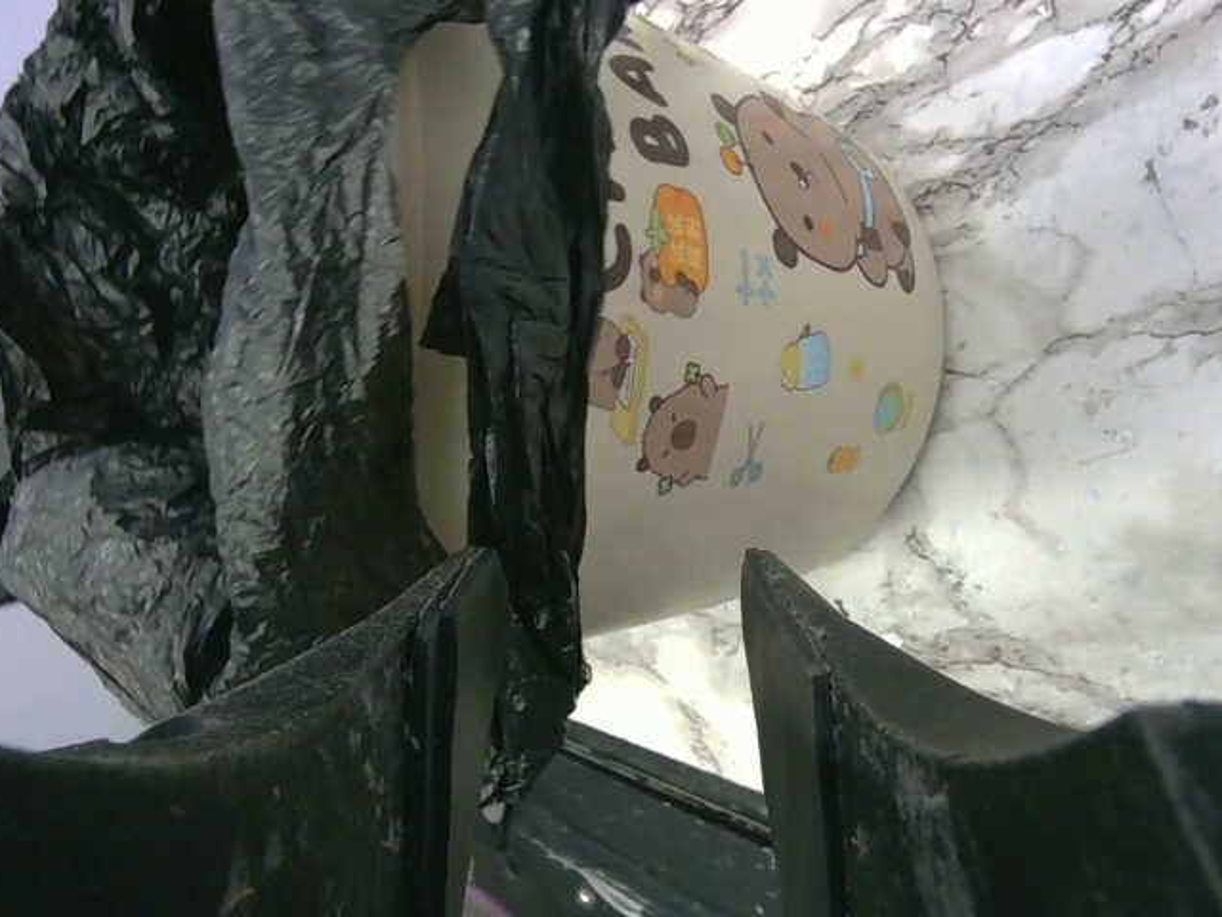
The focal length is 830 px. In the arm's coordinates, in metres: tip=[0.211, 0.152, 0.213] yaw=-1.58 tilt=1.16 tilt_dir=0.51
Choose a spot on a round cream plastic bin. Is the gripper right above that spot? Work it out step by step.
Round cream plastic bin: at (770, 329)
Spot straight below the gripper: (1081, 533)
Error right in the image ≈ -0.029 m
Error up in the image ≈ 0.059 m
Image right, in the arm's axes = (cos(yaw), sin(yaw)) = (cos(-1.58), sin(-1.58)) = (-0.009, -1.000)
Image up, in the arm's axes = (-sin(yaw), cos(yaw)) = (1.000, -0.009)
Move = error right * image right + error up * image up = -0.029 * (-0.009, -1.000) + 0.059 * (1.000, -0.009) = (0.059, 0.028) m
New position = tip + move = (0.211, 0.152) + (0.059, 0.028) = (0.270, 0.180) m
Length of the move = sqrt(0.059^2 + 0.028^2) = 0.065 m
Lined up (within 0.02 m)? 0.065 >= 0.02, so no
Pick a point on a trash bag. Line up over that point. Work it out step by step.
Trash bag: at (186, 243)
Spot straight below the gripper: (1081, 533)
Error right in the image ≈ -0.186 m
Error up in the image ≈ 0.099 m
Image right, in the arm's axes = (cos(yaw), sin(yaw)) = (cos(-1.58), sin(-1.58)) = (-0.009, -1.000)
Image up, in the arm's axes = (-sin(yaw), cos(yaw)) = (1.000, -0.009)
Move = error right * image right + error up * image up = -0.186 * (-0.009, -1.000) + 0.099 * (1.000, -0.009) = (0.101, 0.185) m
New position = tip + move = (0.211, 0.152) + (0.101, 0.185) = (0.312, 0.337) m
Length of the move = sqrt(0.101^2 + 0.185^2) = 0.211 m
Lined up to begin with (within 0.02 m)? 0.211 >= 0.02, so no
